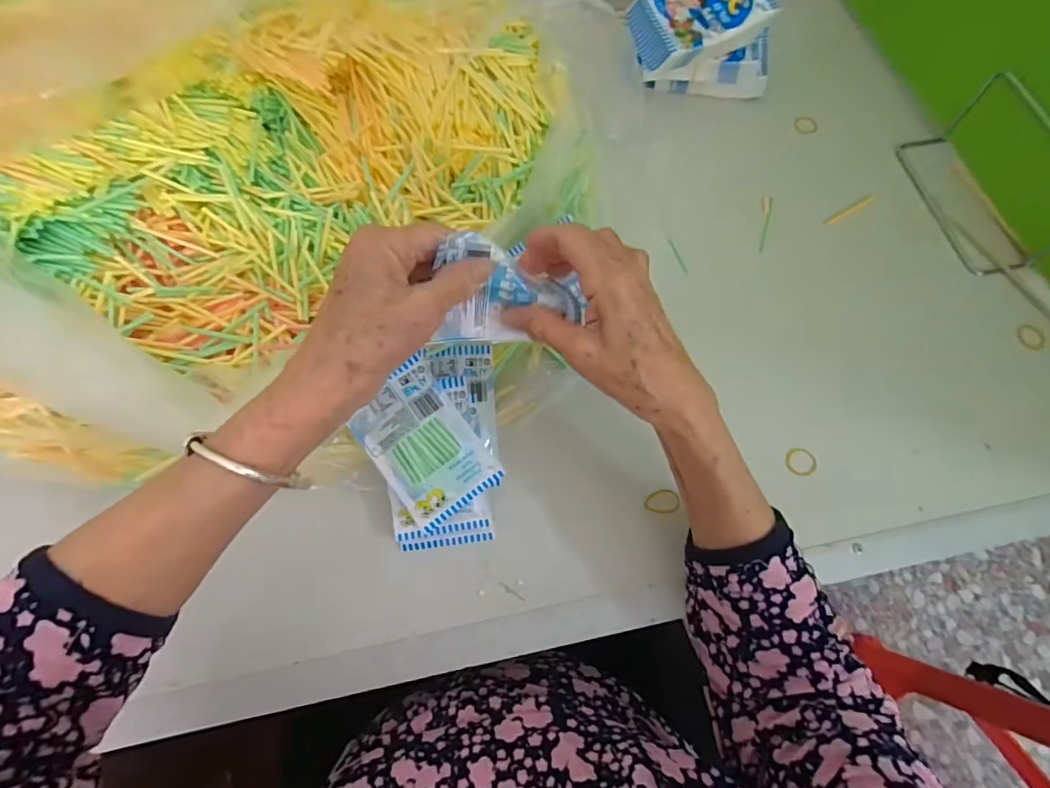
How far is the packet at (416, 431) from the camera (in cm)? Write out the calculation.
Endpoints: (387, 377), (474, 499)
Real size ~ 10.1 cm
Size in pixels = sqrt((474 - 387)**2 + (499 - 377)**2) = 150 px
Focal length ~ 510 px
Distance from the camera = focal length * real size / size in pixels = 510 * 10.1 / 150 = 34.3 cm
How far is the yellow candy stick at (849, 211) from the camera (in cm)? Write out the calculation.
Endpoints: (825, 224), (875, 197)
Real size ~ 5.2 cm
Size in pixels = sqrt((875 - 825)**2 + (224 - 197)**2) = 57 px
Distance from the camera = focal length * real size / size in pixels = 510 * 5.2 / 57 = 46.5 cm
